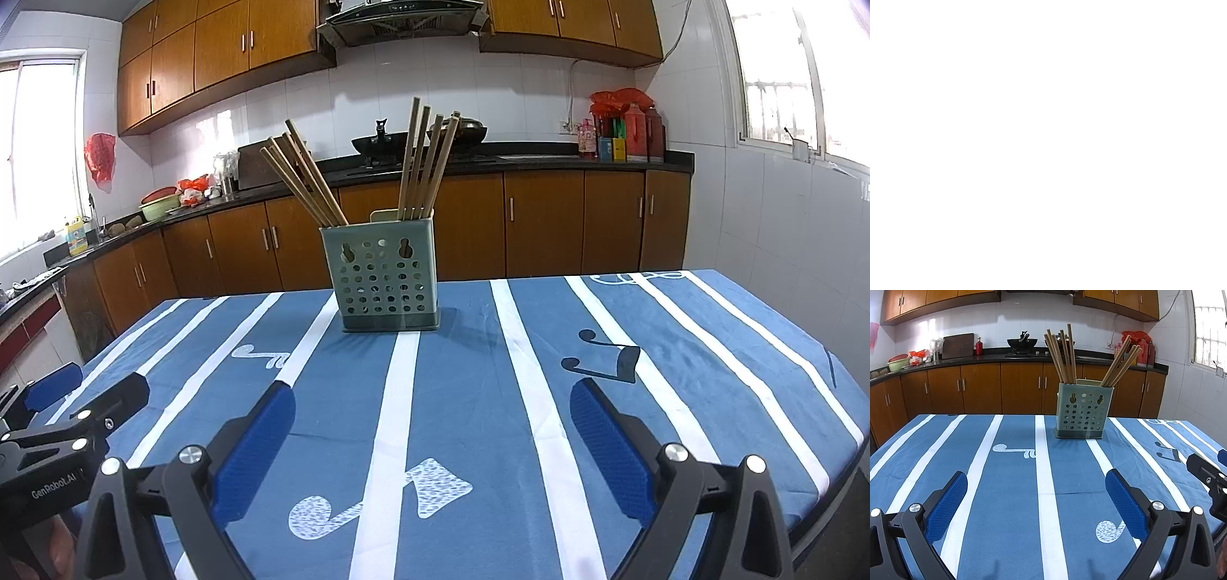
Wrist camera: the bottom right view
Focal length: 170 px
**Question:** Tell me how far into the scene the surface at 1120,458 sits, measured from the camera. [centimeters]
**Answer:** 36.5 centimeters, roughly.

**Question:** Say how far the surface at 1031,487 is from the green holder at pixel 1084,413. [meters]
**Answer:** About 0.222 meters apart.

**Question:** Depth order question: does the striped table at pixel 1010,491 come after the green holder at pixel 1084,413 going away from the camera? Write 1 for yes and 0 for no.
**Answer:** 0

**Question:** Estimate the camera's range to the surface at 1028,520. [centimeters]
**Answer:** The camera is 21.8 centimeters from the surface at 1028,520.

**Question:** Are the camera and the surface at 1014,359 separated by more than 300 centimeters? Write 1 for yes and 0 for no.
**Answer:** 0

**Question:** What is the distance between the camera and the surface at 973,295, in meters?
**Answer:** Close to 1.111 meters.

